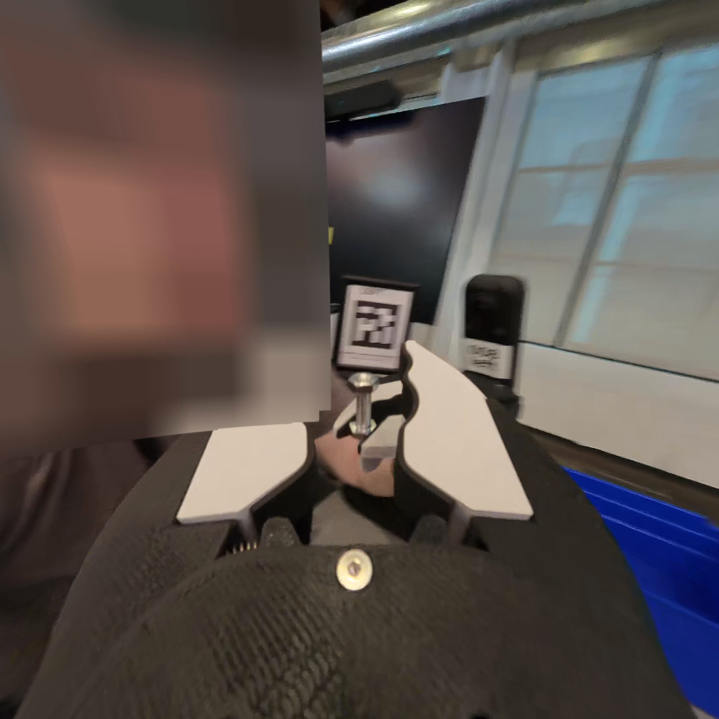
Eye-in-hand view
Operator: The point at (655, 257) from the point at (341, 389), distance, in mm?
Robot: 2827 mm.
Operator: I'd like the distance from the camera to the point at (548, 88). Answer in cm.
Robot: 233.8 cm.
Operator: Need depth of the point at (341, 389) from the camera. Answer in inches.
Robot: 19.6 in.
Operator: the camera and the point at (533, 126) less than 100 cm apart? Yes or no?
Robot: No.
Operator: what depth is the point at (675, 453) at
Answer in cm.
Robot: 218.1 cm.
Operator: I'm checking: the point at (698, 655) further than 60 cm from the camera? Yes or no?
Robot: No.
